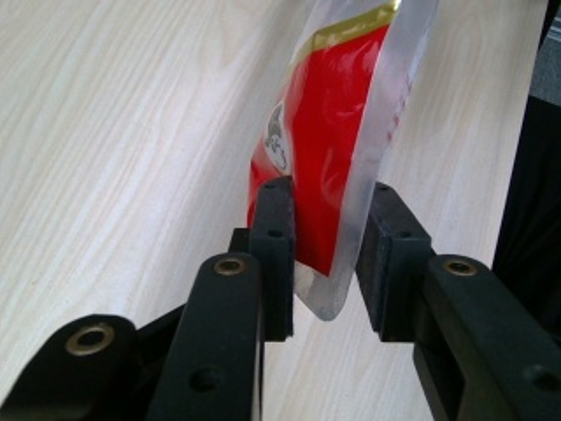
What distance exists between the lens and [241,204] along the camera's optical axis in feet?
0.90

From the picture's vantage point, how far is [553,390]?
49 mm

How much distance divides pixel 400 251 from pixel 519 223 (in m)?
0.34

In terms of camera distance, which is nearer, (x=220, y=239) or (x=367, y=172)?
(x=367, y=172)

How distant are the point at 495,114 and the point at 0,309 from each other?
15.17 inches

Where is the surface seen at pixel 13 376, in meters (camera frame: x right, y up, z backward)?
(-0.165, -0.102, -0.239)

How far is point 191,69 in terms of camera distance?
0.31 m

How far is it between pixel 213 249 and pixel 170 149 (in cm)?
8.3

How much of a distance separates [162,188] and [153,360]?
22.4 centimetres

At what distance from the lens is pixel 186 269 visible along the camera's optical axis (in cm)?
26.0

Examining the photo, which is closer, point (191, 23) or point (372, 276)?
point (372, 276)

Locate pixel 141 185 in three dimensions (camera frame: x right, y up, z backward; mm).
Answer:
(-100, 18, -278)

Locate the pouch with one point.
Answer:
[333,113]

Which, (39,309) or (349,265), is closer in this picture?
(349,265)

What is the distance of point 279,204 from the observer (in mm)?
100

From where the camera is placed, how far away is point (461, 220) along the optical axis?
27.3cm

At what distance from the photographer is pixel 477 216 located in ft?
0.90

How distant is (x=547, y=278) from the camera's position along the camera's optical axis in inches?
13.18
